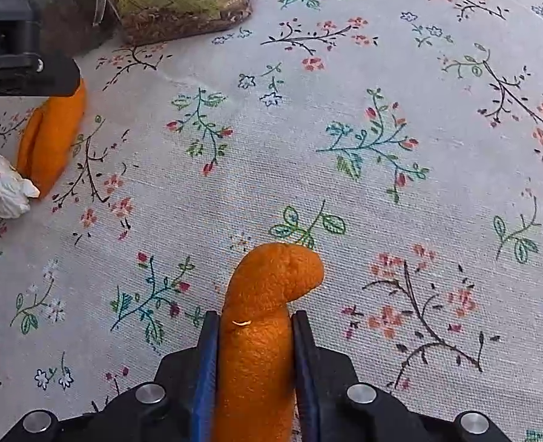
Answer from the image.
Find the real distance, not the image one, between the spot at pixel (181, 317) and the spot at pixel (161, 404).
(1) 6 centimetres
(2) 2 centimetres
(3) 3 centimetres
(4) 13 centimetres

(1) 6 centimetres

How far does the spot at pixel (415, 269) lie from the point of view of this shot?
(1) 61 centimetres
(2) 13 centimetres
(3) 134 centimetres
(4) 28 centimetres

(2) 13 centimetres

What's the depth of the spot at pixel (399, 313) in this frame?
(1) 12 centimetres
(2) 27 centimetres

(1) 12 centimetres

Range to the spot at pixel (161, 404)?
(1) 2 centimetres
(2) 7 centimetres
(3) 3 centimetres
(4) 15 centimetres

(2) 7 centimetres

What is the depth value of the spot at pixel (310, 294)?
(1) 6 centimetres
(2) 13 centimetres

(2) 13 centimetres

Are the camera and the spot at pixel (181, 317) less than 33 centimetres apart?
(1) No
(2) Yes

(2) Yes

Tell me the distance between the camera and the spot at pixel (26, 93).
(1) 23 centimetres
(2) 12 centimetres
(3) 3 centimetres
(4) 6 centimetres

(2) 12 centimetres

